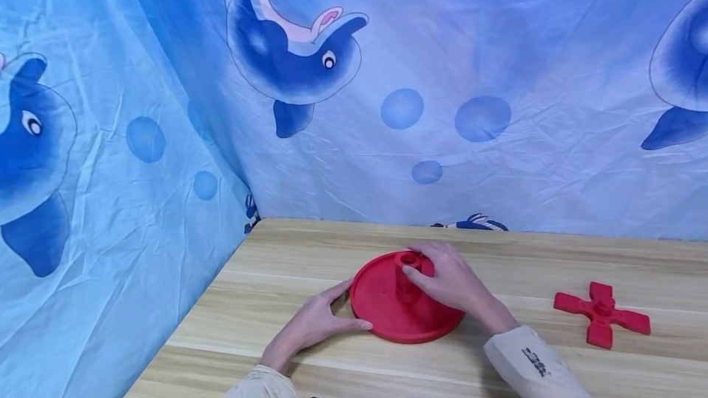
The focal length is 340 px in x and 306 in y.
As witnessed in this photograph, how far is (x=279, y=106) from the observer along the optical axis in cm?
63.7

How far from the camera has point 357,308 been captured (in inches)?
22.16

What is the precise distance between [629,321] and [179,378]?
0.671m

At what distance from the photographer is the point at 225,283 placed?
655mm

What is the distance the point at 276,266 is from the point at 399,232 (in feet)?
0.862

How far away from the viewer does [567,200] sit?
61.7 cm

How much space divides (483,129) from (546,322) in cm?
36.1

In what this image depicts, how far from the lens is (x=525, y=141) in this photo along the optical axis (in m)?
0.571

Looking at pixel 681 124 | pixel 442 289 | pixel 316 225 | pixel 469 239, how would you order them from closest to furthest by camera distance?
pixel 442 289 → pixel 681 124 → pixel 469 239 → pixel 316 225

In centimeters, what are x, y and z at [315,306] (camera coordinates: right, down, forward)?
(-5.8, 18.0, 51.0)

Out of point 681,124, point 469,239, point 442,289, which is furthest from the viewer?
point 469,239

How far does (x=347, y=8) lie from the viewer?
51.7 cm

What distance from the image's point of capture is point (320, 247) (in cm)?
72.5

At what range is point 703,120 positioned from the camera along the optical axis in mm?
480

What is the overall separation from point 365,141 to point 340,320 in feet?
1.133

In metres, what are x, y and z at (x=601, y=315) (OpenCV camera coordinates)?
(0.377, 0.198, 0.484)

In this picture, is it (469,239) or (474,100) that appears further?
(469,239)

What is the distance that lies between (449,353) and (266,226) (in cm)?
49.7

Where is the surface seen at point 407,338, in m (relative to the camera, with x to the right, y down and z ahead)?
(0.080, 0.235, 0.500)

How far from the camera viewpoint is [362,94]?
58.4cm

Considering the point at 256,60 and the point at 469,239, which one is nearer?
the point at 256,60

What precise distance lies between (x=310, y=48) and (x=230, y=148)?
0.319 m
